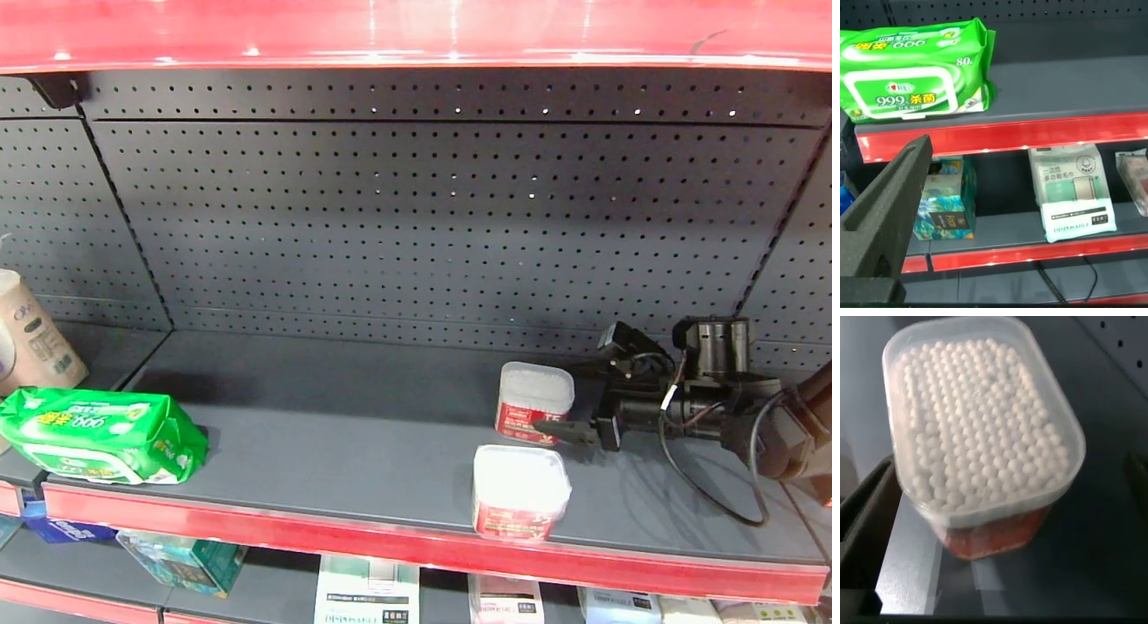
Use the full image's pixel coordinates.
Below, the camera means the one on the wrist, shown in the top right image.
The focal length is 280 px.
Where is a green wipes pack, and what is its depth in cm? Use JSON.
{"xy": [897, 63], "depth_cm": 30.0}
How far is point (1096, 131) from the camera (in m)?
0.380
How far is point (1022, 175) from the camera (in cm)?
80.6
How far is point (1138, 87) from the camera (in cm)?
41.1
